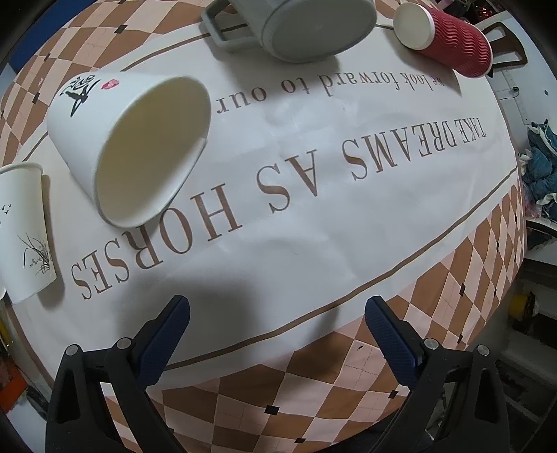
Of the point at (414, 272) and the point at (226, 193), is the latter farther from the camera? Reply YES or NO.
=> NO
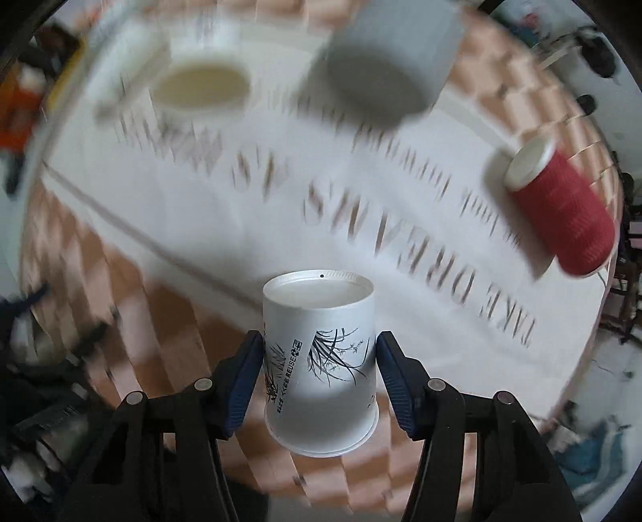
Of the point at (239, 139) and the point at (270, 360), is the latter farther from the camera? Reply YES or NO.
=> NO
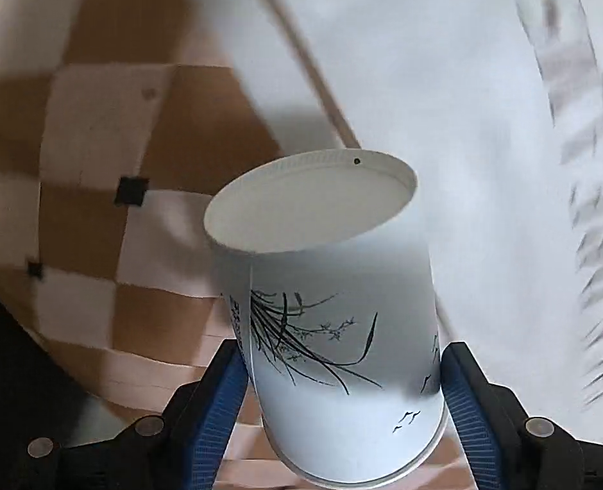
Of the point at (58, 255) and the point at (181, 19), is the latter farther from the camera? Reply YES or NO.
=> NO
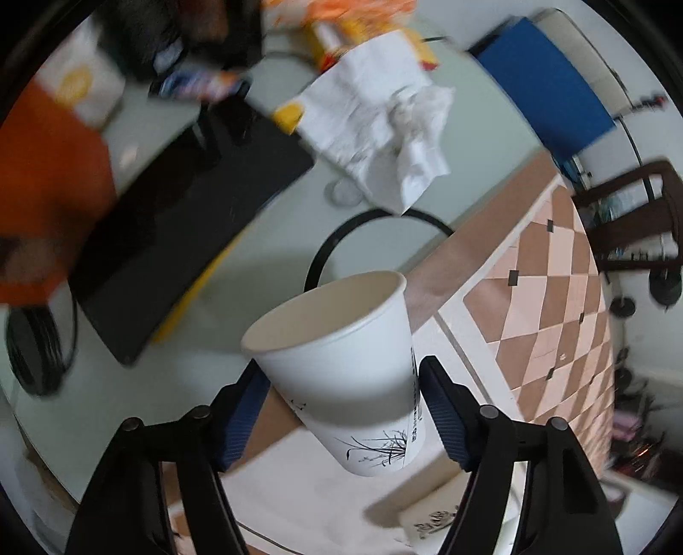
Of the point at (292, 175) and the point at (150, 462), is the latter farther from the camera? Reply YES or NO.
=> NO
